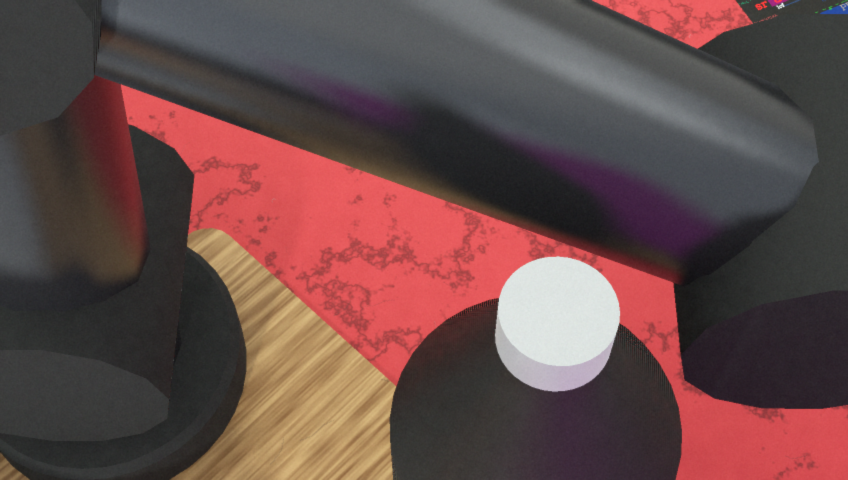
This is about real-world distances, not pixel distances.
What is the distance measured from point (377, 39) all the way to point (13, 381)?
0.810ft

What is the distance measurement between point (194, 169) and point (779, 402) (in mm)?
360

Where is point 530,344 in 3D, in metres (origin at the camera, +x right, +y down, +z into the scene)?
(0.026, 0.025, 0.305)

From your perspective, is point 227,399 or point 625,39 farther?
point 227,399

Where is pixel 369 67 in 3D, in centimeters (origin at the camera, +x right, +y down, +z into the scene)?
(-1.5, -4.9, 35.3)

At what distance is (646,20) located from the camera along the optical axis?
75.0cm

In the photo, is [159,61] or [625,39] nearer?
[159,61]

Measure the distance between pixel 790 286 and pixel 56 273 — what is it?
0.858 feet

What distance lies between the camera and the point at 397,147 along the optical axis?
0.372 meters

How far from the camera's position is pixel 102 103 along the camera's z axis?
0.409 meters

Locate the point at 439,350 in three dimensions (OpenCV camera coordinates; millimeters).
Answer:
(5, 32, 366)

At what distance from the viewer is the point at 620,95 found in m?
0.383

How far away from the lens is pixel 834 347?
1.413 ft

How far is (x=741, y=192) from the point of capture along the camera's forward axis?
1.326ft

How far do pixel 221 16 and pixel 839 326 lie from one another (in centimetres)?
22.6

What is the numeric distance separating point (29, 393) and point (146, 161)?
0.109m

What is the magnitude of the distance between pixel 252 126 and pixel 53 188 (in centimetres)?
9.0

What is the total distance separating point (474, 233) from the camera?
0.679 meters

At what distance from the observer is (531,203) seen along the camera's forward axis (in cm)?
39.3

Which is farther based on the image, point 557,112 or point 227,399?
point 227,399

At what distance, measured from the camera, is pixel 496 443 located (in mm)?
335

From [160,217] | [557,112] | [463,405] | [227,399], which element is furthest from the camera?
[227,399]

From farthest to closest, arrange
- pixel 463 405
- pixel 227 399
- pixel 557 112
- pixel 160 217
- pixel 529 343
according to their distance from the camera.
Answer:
pixel 227 399, pixel 160 217, pixel 557 112, pixel 463 405, pixel 529 343
